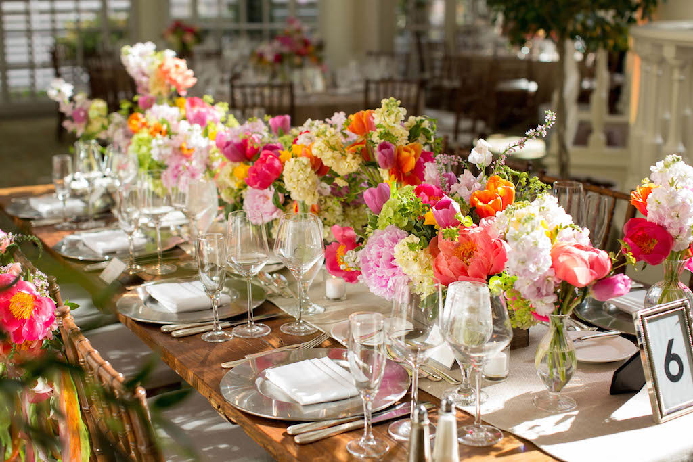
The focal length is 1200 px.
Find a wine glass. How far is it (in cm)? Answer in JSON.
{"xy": [475, 343], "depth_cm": 180.2}
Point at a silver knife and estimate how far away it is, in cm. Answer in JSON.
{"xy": [352, 426], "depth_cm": 186.2}
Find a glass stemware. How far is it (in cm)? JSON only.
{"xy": [413, 333], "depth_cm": 183.1}
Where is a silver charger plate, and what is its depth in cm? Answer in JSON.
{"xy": [284, 406], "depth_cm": 193.0}
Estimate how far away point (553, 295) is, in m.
1.857
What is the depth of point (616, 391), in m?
1.979
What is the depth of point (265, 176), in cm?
256.1
